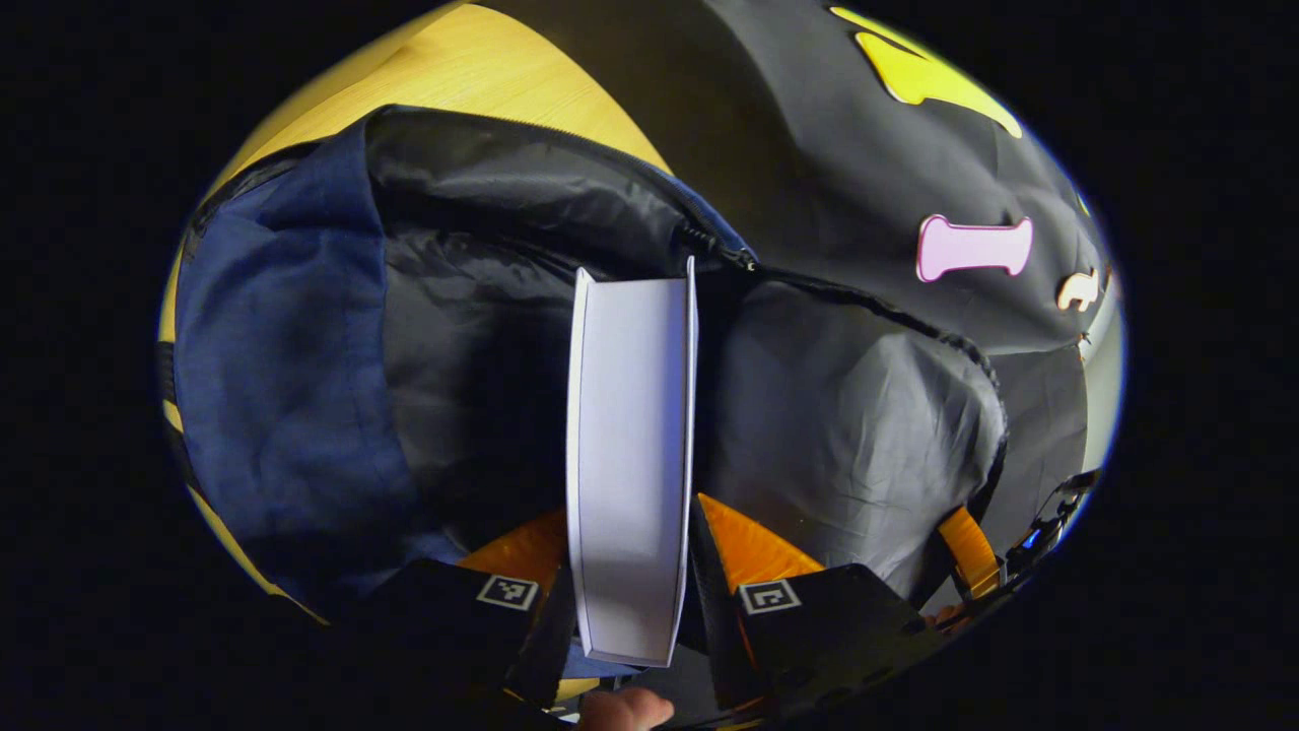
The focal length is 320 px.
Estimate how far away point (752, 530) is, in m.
0.102
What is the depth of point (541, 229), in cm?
13.4
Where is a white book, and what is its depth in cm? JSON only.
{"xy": [633, 356], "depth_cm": 10.9}
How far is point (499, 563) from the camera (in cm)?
7.4
